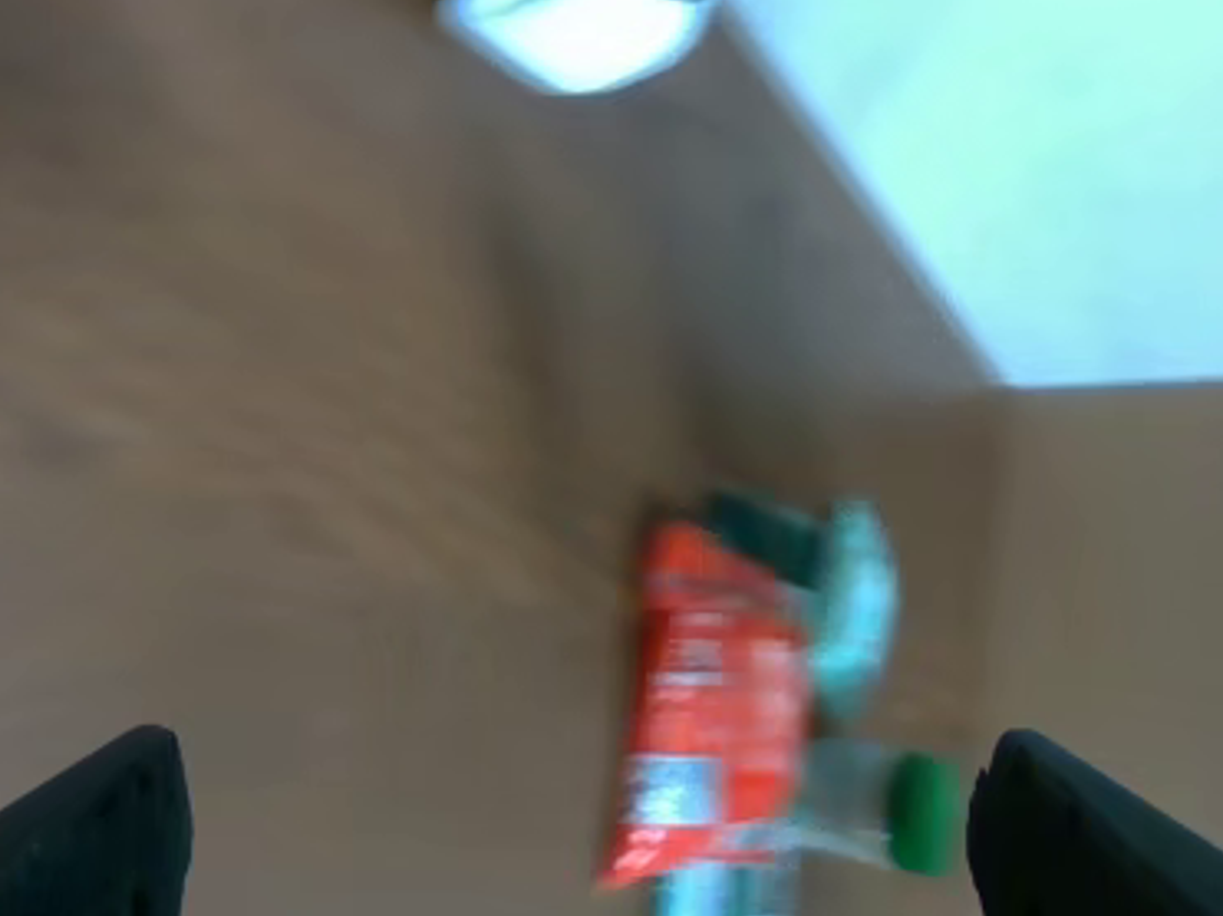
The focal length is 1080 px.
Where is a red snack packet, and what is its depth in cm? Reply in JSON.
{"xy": [720, 690], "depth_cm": 49.7}
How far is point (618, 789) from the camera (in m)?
0.496
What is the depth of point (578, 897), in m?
0.468
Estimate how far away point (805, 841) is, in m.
0.630
